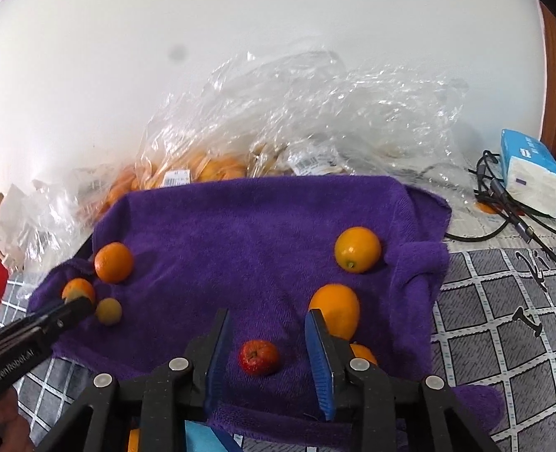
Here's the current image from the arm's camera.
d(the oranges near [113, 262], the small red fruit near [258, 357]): 0.168m
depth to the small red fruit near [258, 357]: 0.128m
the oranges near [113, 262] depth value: 0.204m
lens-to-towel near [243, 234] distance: 0.240m
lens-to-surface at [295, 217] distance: 0.244m
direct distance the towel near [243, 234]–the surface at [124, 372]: 0.160m
